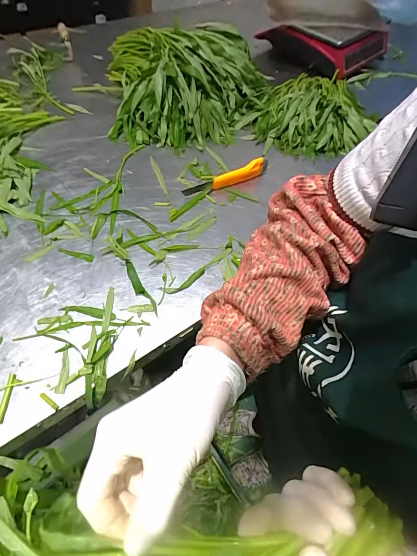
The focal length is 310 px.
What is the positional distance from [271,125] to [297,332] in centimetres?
63.1

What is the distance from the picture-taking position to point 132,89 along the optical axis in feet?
2.457

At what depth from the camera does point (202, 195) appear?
0.645 m

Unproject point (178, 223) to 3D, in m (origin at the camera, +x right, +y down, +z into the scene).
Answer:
(-0.057, -0.106, 0.606)

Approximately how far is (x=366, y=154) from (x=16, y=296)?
0.512 m

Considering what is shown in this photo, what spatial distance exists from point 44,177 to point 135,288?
1.177ft

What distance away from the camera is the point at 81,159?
0.700 meters

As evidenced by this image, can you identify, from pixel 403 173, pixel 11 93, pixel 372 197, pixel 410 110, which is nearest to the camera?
pixel 403 173

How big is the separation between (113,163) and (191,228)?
264 millimetres

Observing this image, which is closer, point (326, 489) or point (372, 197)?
point (326, 489)

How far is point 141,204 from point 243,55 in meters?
0.536

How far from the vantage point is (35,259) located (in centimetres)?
53.8

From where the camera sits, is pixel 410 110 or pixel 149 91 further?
pixel 149 91

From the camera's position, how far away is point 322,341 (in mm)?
308

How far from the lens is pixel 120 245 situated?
55.7 cm

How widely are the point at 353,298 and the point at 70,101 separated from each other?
927 millimetres

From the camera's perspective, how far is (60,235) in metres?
0.571

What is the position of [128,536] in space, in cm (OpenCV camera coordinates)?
(-4.6, 14.8, 18.0)

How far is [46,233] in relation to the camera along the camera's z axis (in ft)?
1.878

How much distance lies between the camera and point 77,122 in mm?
793

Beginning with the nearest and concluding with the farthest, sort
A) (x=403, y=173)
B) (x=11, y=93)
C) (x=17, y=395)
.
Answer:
(x=403, y=173), (x=17, y=395), (x=11, y=93)

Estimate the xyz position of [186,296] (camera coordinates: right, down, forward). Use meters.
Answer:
(-0.036, 0.031, 0.515)

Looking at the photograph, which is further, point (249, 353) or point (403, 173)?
point (249, 353)
